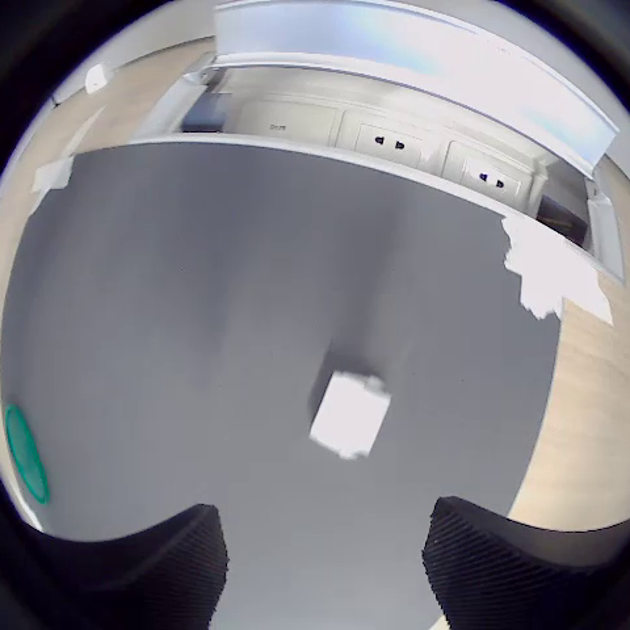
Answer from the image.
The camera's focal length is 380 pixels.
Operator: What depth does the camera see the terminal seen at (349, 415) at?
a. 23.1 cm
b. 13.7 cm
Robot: b.
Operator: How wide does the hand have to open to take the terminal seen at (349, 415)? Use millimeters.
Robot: 25 mm
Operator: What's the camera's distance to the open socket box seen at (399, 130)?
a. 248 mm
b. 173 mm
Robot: a.
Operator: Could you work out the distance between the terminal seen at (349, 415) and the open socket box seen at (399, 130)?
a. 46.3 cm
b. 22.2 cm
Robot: b.
